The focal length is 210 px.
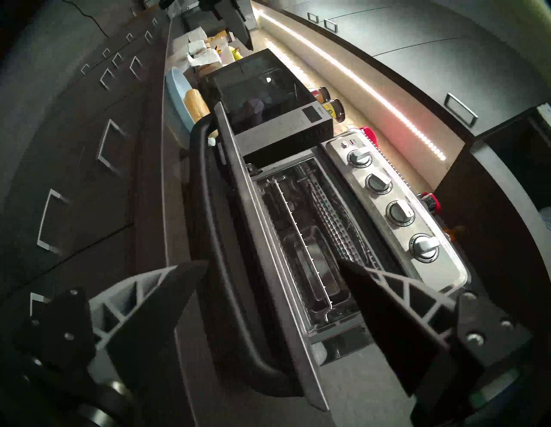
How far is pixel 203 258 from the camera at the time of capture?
0.677 feet

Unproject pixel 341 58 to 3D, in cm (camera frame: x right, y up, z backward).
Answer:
(32.2, 70.5, -89.6)

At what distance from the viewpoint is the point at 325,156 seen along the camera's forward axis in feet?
1.518

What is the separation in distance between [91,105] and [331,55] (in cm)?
106.4

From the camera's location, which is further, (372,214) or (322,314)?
(372,214)

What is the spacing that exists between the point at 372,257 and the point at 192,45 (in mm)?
1206

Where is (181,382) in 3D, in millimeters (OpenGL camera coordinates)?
(-63, -119, -123)

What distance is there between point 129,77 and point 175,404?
66.1 centimetres

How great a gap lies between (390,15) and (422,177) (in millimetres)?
814

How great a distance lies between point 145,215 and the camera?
0.203 m

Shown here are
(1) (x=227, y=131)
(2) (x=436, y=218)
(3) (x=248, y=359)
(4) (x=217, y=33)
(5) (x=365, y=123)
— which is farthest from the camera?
(4) (x=217, y=33)

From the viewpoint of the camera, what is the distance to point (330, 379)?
553 mm

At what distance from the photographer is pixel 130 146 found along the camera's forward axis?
29.6 cm

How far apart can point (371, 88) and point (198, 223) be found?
0.938m

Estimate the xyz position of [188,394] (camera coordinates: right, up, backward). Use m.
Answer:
(-0.057, -0.126, -0.119)

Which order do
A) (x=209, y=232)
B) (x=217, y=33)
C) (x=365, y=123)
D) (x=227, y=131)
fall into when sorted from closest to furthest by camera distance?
(x=209, y=232) < (x=227, y=131) < (x=365, y=123) < (x=217, y=33)

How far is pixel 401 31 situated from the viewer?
0.709m

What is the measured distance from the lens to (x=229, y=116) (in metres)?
0.589

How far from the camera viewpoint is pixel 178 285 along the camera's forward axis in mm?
88

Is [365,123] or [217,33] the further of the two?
[217,33]

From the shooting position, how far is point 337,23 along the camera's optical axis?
2.765 ft

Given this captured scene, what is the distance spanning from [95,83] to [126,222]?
2.348 feet
